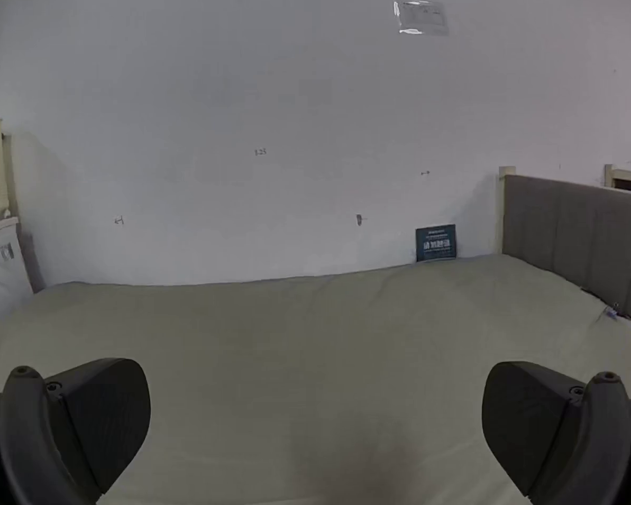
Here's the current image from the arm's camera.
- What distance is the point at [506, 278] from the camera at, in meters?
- About 0.815 meters
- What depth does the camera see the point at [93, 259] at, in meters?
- About 1.119 meters
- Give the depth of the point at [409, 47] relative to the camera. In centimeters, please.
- About 92.2 centimeters
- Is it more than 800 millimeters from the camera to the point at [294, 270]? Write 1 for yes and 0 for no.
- 1
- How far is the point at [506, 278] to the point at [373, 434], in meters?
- About 0.671 meters
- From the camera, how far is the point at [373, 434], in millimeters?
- About 414 millimeters
